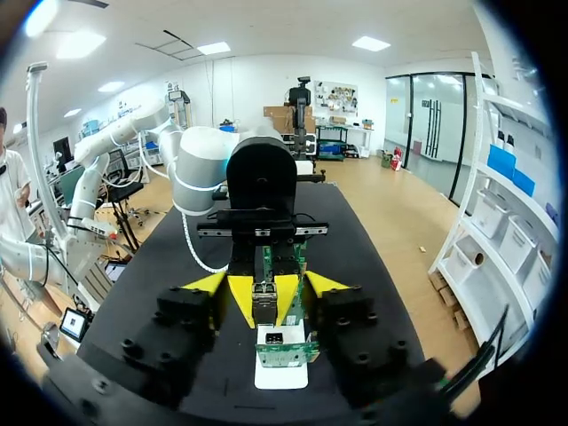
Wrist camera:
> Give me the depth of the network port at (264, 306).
~10.2 centimeters
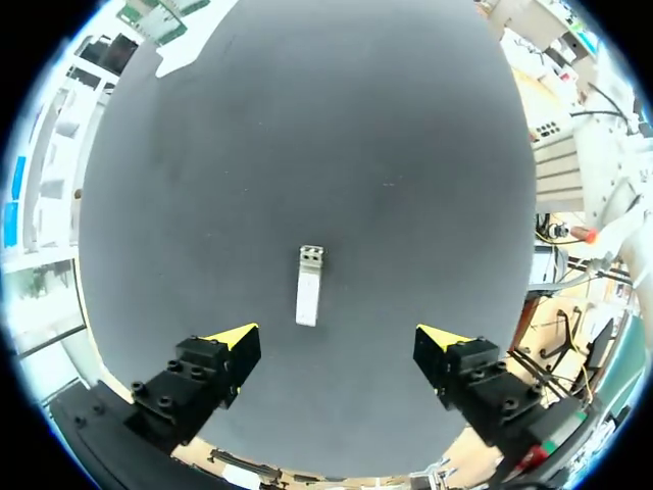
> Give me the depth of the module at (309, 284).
~14.6 centimeters
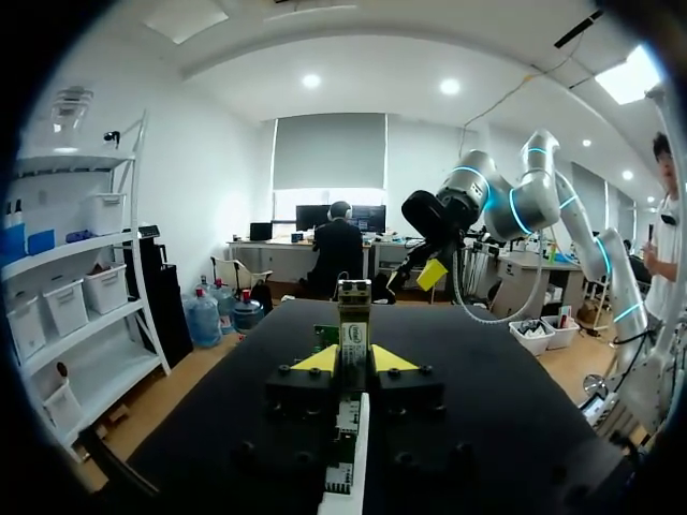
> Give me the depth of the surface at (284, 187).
~303.5 centimeters
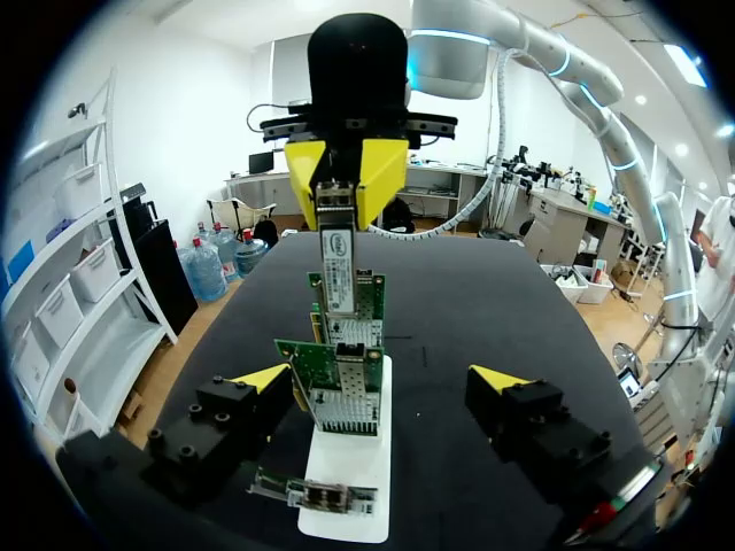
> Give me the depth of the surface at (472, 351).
~31.3 centimeters
